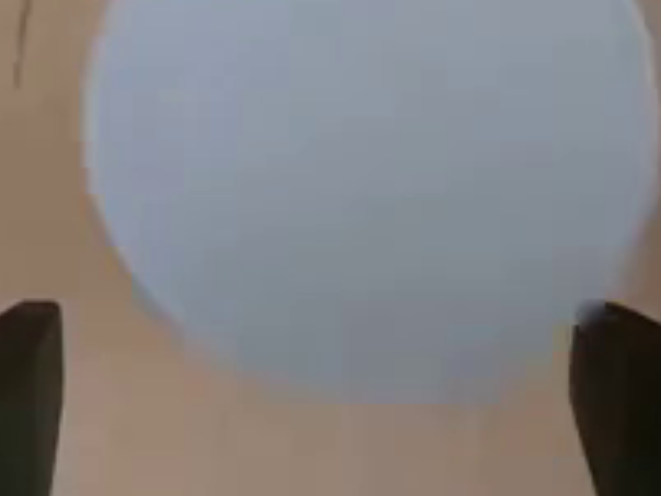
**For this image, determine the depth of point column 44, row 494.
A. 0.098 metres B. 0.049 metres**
A

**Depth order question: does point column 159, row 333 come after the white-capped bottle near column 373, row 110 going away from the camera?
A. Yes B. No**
A

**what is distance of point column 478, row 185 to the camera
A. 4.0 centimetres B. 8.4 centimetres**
B

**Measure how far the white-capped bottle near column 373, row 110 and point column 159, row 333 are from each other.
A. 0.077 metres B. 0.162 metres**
A

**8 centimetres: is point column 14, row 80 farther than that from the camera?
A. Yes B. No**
A

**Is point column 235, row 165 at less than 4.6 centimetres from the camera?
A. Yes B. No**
B

